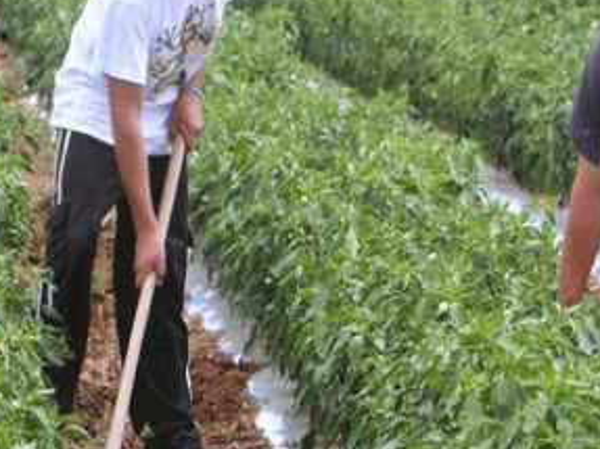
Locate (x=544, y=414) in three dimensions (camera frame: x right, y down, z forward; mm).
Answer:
(596, 465, 5282)

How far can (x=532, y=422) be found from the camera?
523 cm

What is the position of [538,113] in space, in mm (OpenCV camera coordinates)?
(1289, -604, 11647)

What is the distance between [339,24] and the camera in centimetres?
1584

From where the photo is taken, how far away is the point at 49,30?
1355 cm

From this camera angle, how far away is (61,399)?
7.09m

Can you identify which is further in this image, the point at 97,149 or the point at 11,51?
the point at 11,51

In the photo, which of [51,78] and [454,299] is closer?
[454,299]

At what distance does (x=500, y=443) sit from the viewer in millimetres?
5282

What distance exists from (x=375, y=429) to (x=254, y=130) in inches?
133

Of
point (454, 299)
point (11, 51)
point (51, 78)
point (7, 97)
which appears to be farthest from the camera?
point (11, 51)

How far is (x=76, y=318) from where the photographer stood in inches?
274

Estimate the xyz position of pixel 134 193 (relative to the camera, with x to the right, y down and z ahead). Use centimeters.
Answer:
(-50, -10, 646)

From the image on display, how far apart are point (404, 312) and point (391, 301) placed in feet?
0.46

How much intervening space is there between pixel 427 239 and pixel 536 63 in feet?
16.8

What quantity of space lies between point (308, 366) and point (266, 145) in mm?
1839

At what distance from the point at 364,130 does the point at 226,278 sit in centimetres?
115

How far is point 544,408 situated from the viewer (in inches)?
207

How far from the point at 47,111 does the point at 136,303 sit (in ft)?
23.7

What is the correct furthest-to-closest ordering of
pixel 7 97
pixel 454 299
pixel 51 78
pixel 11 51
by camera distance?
pixel 11 51 > pixel 51 78 > pixel 7 97 > pixel 454 299

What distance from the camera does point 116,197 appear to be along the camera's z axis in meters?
6.81

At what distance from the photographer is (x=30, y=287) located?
7.49 meters
